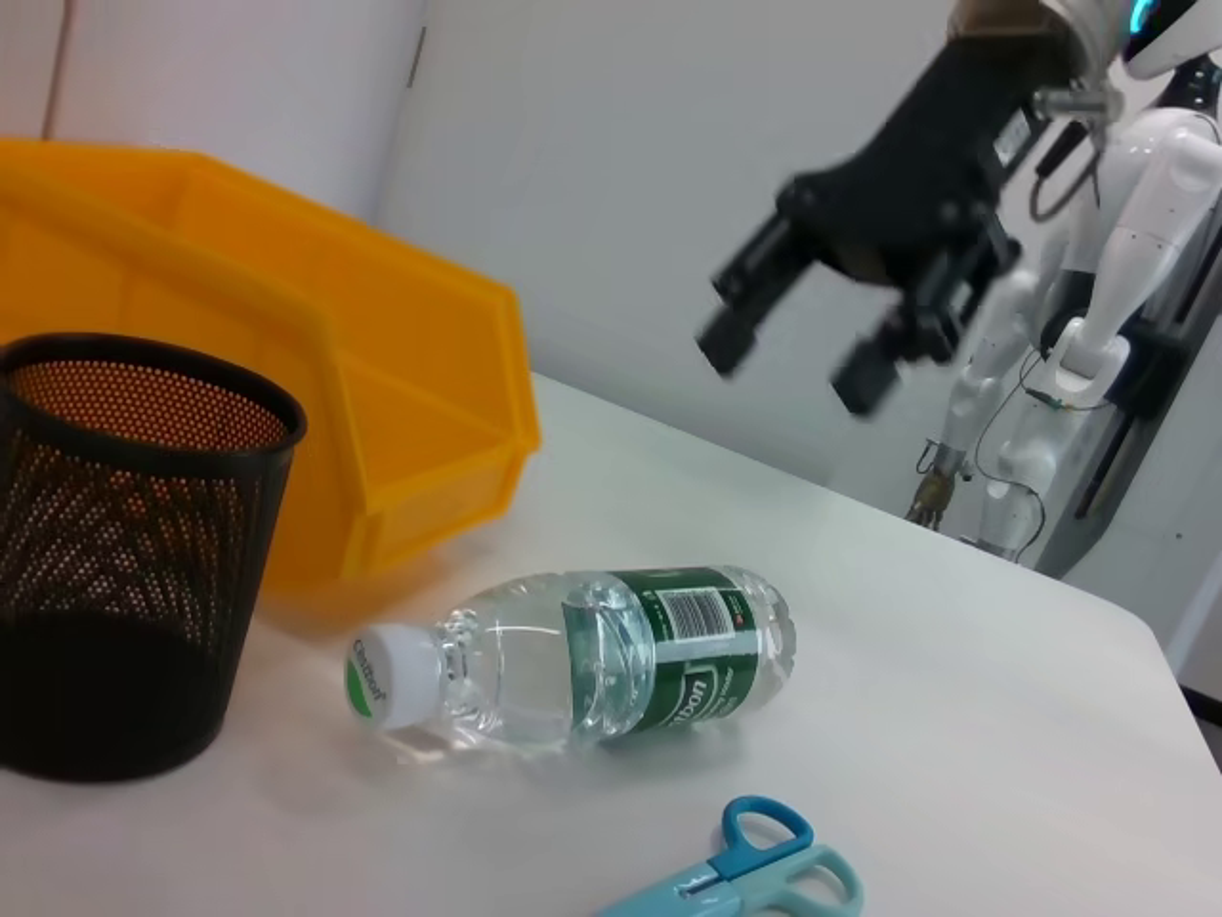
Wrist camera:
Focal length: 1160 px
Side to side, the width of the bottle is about 57 mm.
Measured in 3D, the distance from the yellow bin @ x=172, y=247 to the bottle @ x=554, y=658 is 194 mm.
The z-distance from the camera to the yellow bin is 406 mm.
